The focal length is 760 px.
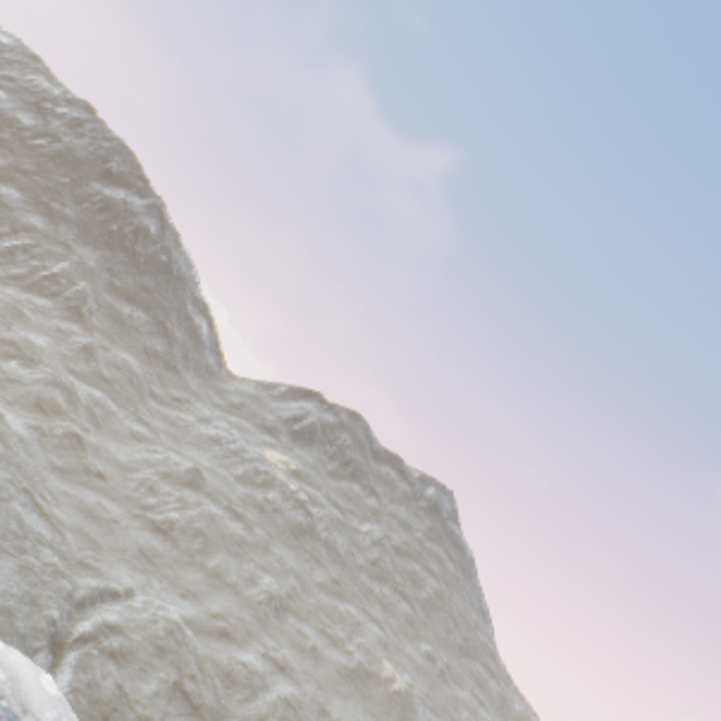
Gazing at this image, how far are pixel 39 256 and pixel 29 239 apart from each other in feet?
6.70

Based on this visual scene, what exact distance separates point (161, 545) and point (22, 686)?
39.8 meters

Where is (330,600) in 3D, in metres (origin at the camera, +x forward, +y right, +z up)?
(71.07, -2.14, -20.83)

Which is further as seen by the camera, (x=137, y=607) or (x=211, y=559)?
(x=211, y=559)

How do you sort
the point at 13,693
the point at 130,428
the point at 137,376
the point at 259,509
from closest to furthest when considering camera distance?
1. the point at 13,693
2. the point at 130,428
3. the point at 259,509
4. the point at 137,376

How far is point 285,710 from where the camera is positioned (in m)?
45.6

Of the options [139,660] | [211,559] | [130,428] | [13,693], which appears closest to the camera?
[13,693]

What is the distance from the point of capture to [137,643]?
127ft

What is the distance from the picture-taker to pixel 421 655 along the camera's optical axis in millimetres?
80078

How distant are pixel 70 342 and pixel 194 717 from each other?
4287 centimetres

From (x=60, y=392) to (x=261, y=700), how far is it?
2773 centimetres

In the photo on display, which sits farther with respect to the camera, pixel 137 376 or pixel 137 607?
pixel 137 376

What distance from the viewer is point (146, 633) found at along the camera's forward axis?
132ft

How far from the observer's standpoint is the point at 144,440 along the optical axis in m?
69.4

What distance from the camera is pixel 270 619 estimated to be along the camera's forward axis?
188ft

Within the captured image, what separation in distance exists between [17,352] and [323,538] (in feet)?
119

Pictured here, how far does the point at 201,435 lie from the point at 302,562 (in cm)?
1697

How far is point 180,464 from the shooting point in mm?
68014

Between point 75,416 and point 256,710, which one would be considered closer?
point 256,710

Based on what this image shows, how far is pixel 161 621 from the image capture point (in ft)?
138

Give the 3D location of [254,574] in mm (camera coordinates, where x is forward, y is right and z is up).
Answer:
(60747, -7526, -15665)

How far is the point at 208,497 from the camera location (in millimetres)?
67136

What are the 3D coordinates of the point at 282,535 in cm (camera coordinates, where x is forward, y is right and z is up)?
(7444, -669, -1586)
